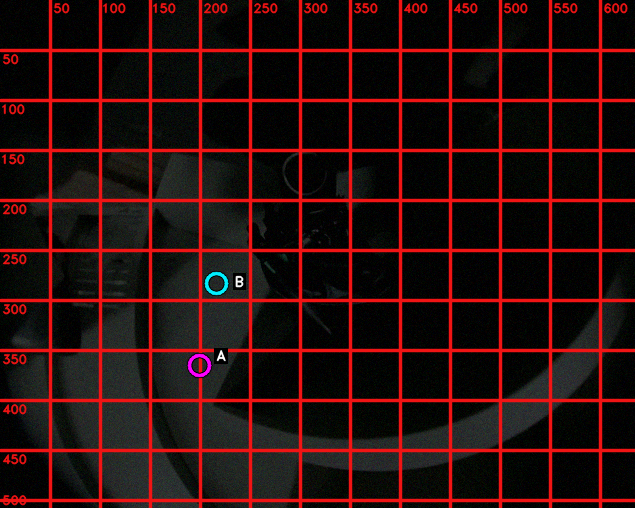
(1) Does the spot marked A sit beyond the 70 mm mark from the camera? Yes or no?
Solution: yes
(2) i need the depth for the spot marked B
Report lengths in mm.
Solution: 157 mm
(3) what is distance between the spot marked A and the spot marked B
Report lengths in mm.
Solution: 91 mm
